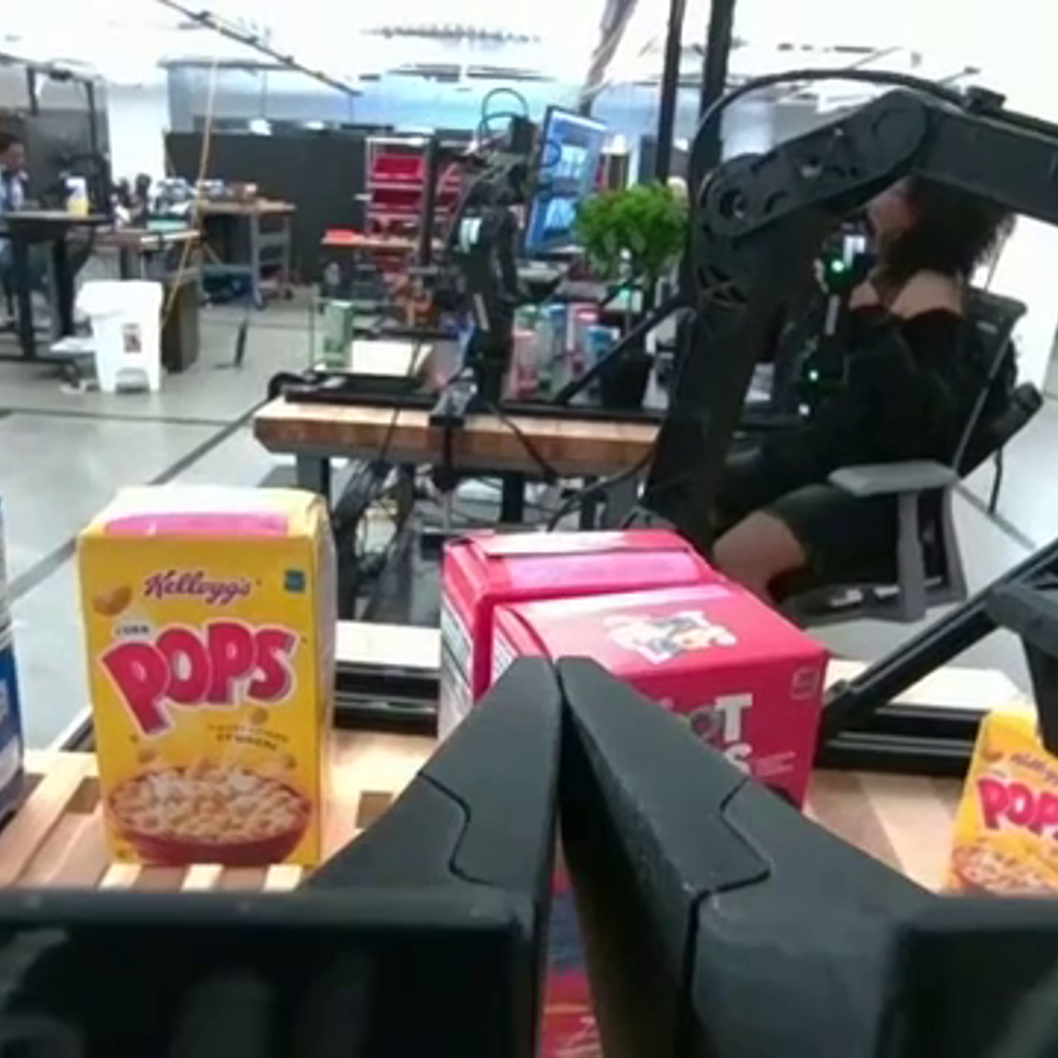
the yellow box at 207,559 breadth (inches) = 3.0
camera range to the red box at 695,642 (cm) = 22.7
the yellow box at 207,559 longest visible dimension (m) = 0.127
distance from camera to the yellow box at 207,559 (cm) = 28.9
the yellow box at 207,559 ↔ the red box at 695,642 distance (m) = 0.149
